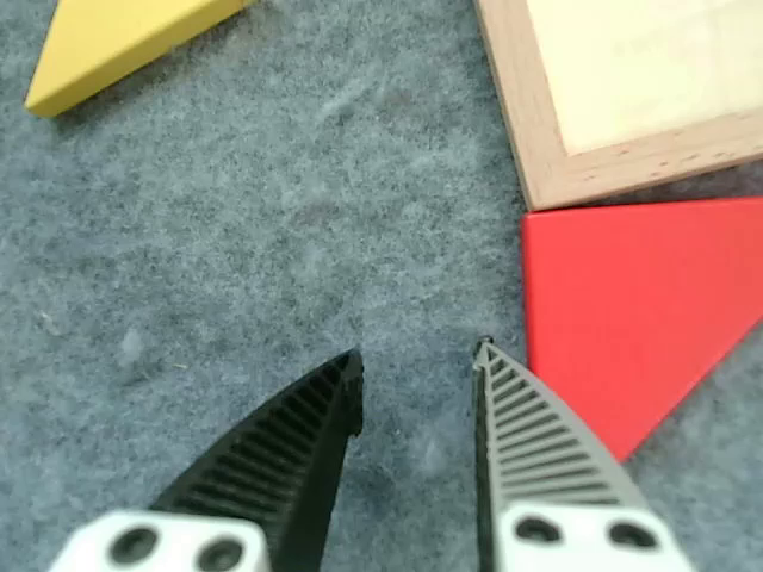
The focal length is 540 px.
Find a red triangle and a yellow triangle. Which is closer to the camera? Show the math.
Red triangle: pixel (641, 292), depth: about 11.0 cm
Yellow triangle: pixel (99, 41), depth: about 13.1 cm
Comparison: 11.0 < 13.1
Closer to the camera: red triangle
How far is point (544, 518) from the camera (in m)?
0.073
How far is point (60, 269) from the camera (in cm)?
14.0
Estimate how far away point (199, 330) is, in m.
0.133
